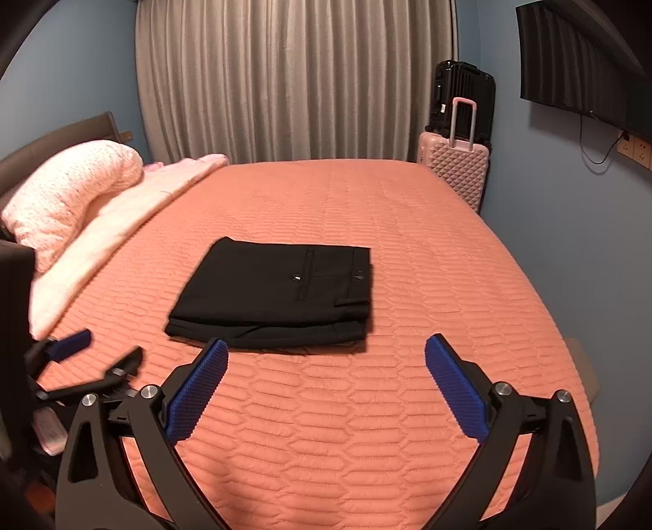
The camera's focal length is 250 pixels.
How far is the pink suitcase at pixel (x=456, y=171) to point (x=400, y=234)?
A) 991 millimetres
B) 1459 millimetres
A
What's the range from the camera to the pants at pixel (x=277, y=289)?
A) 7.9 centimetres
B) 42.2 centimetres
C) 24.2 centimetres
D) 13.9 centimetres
B
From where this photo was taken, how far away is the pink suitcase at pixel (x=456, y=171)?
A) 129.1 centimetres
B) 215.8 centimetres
A
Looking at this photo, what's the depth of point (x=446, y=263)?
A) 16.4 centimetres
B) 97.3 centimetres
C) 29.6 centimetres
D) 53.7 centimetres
D
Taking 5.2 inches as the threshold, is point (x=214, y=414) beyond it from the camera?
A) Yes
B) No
A
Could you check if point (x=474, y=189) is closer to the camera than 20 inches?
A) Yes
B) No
B
